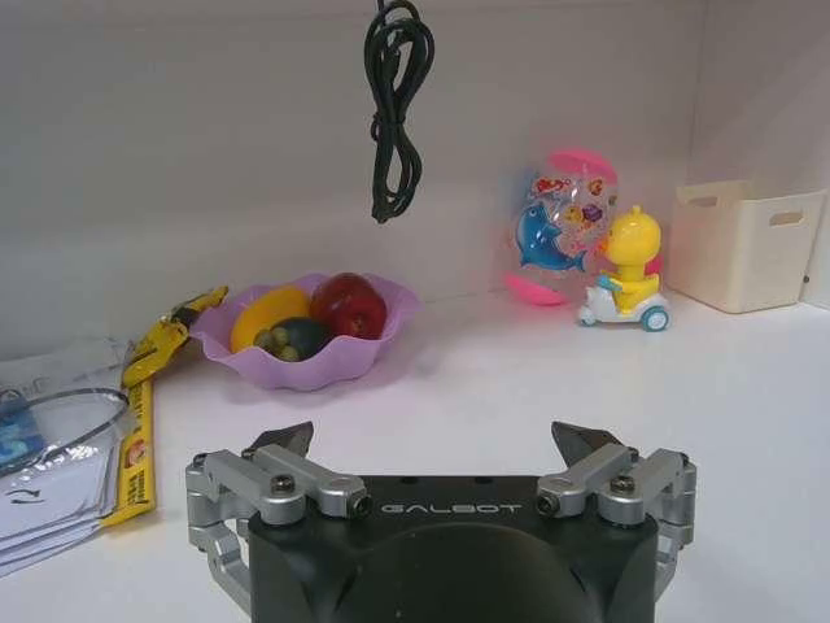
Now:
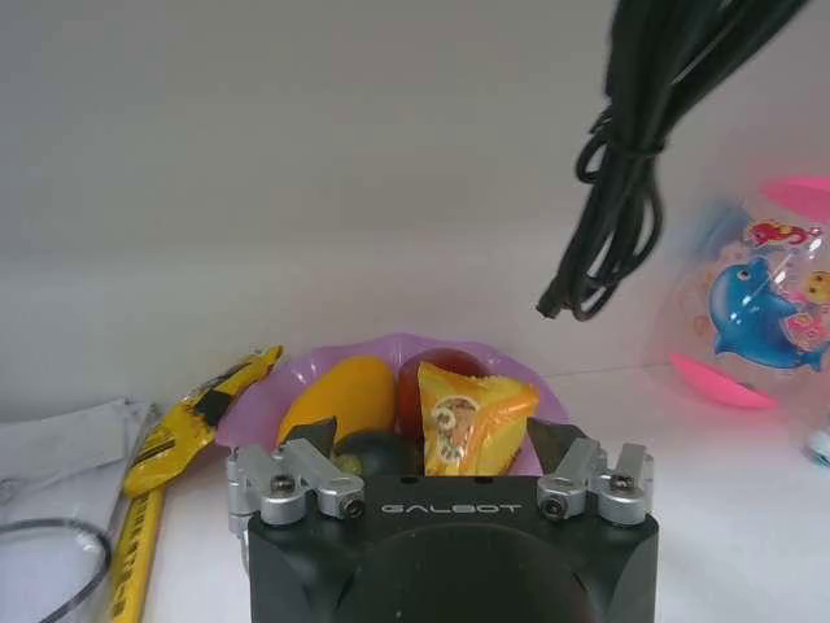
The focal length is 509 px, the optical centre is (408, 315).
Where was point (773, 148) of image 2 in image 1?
[554, 133]
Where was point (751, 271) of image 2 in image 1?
[536, 210]
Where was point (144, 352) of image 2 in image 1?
[122, 300]
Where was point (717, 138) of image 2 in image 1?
[516, 127]
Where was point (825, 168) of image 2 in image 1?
[590, 145]
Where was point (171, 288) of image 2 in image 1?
[142, 250]
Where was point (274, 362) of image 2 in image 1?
[223, 296]
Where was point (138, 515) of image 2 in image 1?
[136, 400]
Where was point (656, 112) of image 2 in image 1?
[391, 106]
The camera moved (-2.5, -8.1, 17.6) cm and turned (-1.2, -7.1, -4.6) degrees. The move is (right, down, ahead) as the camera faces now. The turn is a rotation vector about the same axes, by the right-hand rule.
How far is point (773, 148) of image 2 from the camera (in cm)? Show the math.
Same point in image 1: (554, 133)
Lens distortion: small
Without the rotation = (554, 133) rotated by (1.2, 7.1, 4.6) degrees = (642, 128)
Disparity in x = 642 − 773 = -131 px
Pixels from centre = 642 − 408 = 234 px
Depth = (focal length × move right − pixels from centre × move ahead) / disparity = (509 × (-2.5) − 234 × 17.6) / (-131) = (-1272.5 − 4118.4) / (-131) = -5390.9 / (-131) = 41.2 cm
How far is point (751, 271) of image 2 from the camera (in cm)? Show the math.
Same point in image 1: (536, 210)
Lens distortion: small
Without the rotation = (536, 210) rotated by (1.2, 7.1, 4.6) degrees = (615, 208)
Disparity in x = 615 − 751 = -136 px
Pixels from centre = 615 − 408 = 207 px
Depth = (focal length × move right − pixels from centre × move ahead) / disparity = (509 × (-2.5) − 207 × 17.6) / (-136) = (-1272.5 − 3643.2) / (-136) = -4915.7 / (-136) = 36.1 cm
